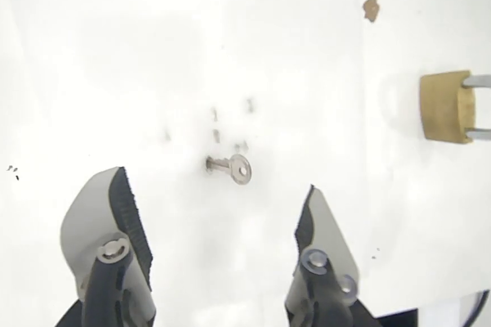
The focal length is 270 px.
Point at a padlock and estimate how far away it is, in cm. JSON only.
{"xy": [447, 100], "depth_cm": 16.2}
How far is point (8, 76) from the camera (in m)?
0.158
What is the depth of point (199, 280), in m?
0.209
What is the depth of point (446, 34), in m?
0.172
